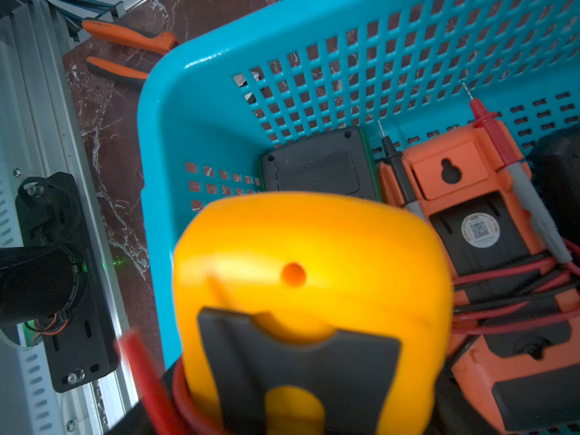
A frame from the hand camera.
range to point (233, 254) (cm):
4.9
the orange multimeter at (485, 211) range from camera (cm):
14.6
